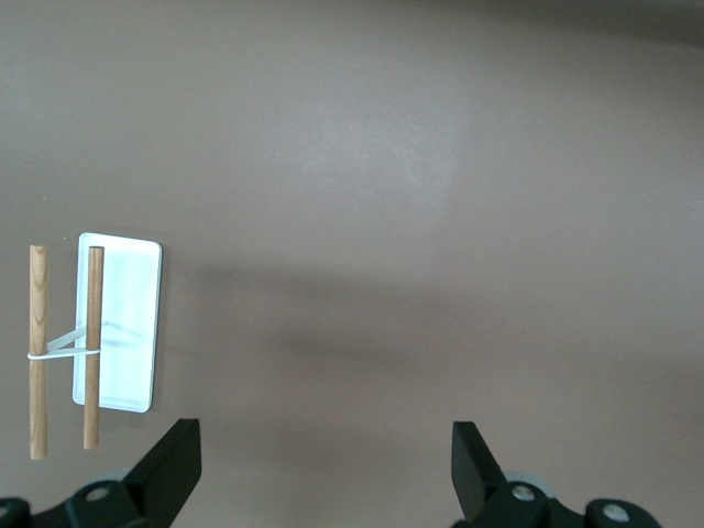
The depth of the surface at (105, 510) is 9.7 cm.
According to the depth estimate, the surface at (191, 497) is 61.7 cm from the camera.
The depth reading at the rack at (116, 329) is 56.6 cm.
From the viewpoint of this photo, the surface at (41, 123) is 53.3 cm away.
